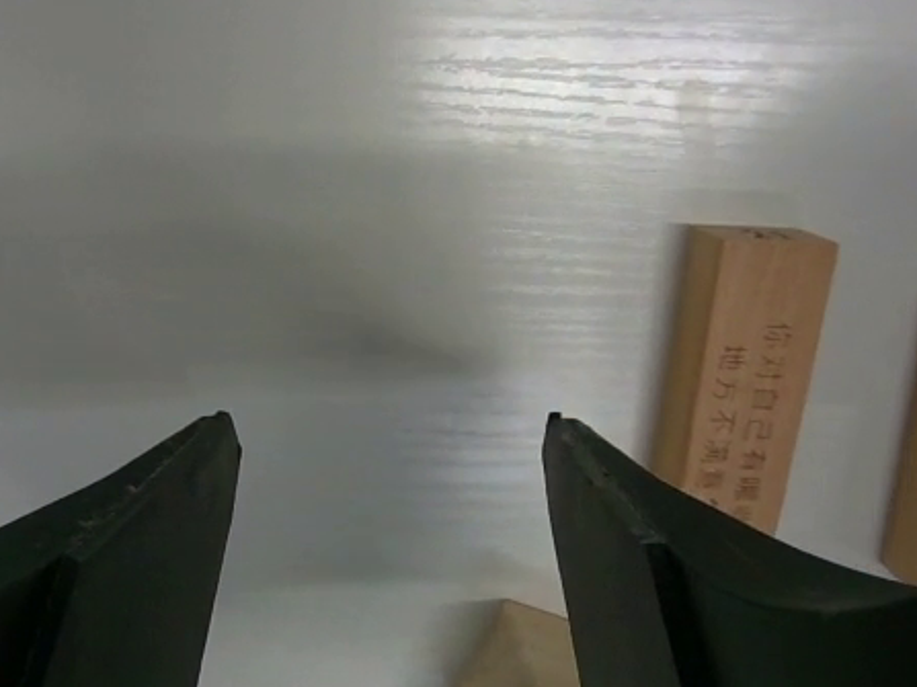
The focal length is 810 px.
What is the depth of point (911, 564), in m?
0.186
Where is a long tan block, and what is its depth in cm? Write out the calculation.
Pixel: (753, 288)
Edges: (669, 358), (808, 386)
Size in the image = sqrt((808 - 669)**2 + (386 - 358)**2) = 142 px
Real size ~ 2.8 cm
Distance from the camera = focal length * real size / size in the image = 810 * 2.8 / 142 = 16.0 cm
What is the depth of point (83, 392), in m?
0.166
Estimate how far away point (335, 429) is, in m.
0.174
